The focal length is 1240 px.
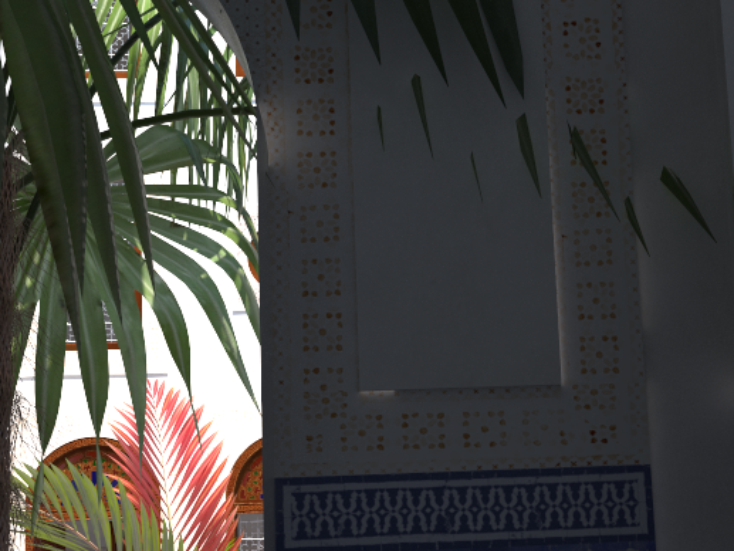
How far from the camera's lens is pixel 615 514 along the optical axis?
4.99 ft

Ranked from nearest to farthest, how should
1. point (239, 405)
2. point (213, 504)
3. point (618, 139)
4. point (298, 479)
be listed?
point (298, 479) → point (618, 139) → point (213, 504) → point (239, 405)

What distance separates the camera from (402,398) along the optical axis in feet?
5.13

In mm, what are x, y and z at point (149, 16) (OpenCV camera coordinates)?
(-583, -694, 3558)

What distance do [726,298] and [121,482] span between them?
3.52 m

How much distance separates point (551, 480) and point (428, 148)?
46 centimetres

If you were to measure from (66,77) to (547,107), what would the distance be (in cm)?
66

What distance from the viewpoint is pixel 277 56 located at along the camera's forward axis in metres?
1.68

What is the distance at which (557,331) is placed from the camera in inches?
62.0

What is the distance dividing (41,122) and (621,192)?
72cm

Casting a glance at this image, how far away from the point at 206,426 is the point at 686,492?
4.19 meters

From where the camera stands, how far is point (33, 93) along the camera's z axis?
1.39m

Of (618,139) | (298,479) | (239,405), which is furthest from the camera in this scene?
(239,405)

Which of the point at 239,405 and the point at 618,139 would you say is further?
the point at 239,405

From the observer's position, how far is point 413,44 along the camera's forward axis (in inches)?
66.1

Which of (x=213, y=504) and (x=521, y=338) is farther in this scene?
(x=213, y=504)

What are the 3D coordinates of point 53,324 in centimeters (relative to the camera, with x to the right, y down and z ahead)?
(-73, 12, 299)

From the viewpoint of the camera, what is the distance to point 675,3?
5.62 ft

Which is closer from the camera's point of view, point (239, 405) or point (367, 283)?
point (367, 283)

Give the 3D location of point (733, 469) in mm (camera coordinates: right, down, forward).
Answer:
(469, 246, 1546)

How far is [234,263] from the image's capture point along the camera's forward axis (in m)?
2.92

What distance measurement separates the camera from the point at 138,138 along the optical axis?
2.68 m

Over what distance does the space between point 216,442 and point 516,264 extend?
4.75 metres
